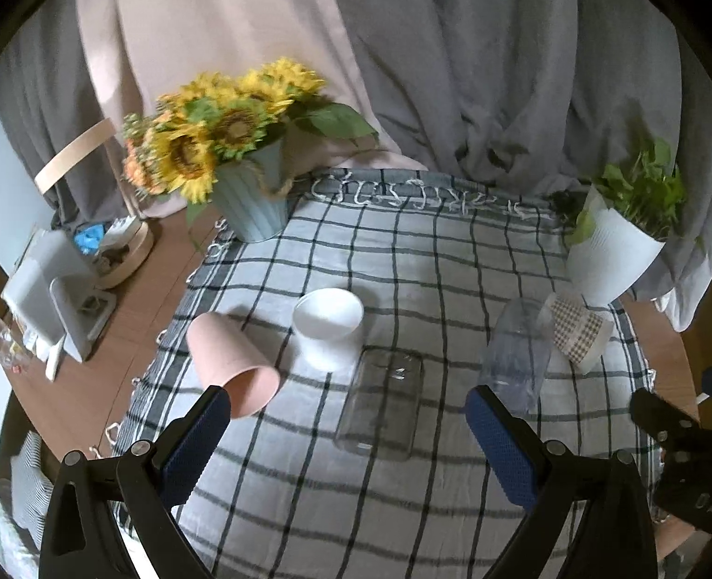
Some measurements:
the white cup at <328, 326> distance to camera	11 inches
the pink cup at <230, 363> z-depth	9 inches
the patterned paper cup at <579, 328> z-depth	10 inches
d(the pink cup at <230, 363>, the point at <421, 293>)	9 inches
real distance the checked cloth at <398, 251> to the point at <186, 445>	14 inches
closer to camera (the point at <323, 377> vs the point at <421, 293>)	the point at <323, 377>
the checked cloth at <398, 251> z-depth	16 inches
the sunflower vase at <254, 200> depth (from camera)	15 inches
